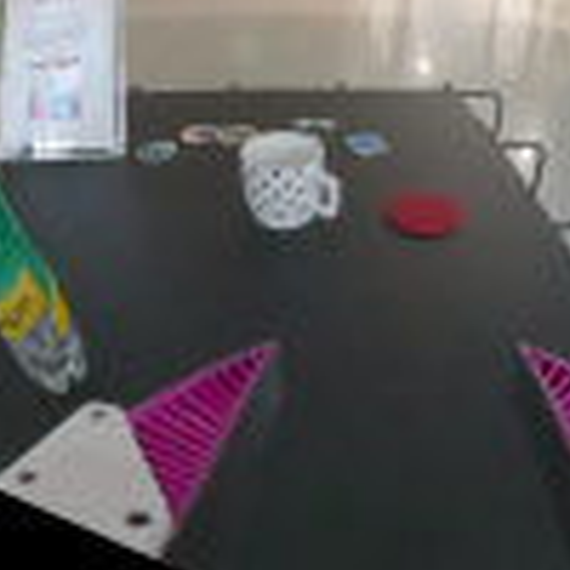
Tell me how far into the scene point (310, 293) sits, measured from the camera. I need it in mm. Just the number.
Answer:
483
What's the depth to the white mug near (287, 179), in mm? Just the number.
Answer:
506
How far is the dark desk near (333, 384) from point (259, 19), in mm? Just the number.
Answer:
3364
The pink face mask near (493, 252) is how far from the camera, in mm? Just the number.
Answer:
Not in frame.
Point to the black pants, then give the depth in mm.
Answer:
Not visible.
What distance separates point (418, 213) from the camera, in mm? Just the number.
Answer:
570
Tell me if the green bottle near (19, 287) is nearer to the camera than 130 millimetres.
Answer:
No.
